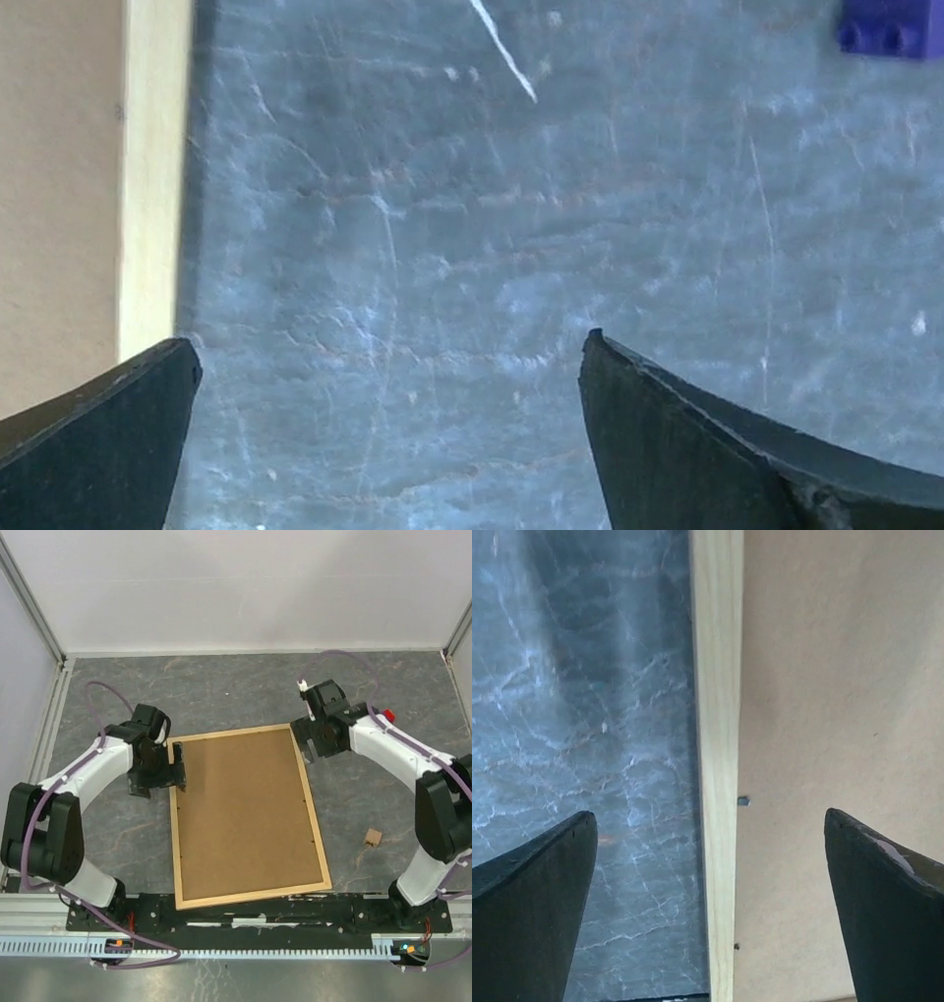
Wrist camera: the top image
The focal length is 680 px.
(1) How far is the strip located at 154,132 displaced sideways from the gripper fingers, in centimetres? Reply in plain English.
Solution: From here, 6.4 cm left.
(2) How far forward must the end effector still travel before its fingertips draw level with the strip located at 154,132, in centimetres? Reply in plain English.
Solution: Around 6.8 cm forward.
